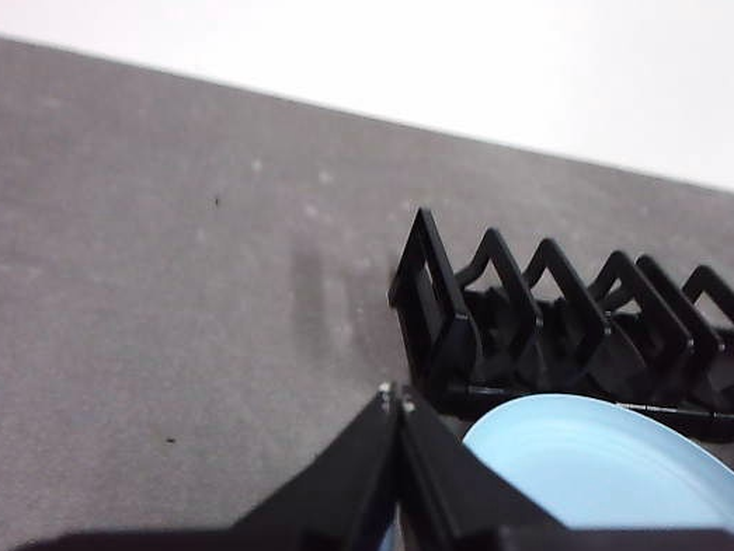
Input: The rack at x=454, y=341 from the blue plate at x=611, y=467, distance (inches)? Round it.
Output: about 5 inches
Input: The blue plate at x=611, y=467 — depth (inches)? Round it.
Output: about 15 inches
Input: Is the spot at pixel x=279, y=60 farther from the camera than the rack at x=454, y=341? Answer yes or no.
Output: yes
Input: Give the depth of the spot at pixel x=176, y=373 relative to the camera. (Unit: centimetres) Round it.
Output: about 36 centimetres
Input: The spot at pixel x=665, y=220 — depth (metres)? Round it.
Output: about 0.71 metres
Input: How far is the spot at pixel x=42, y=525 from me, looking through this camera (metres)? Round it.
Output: about 0.27 metres
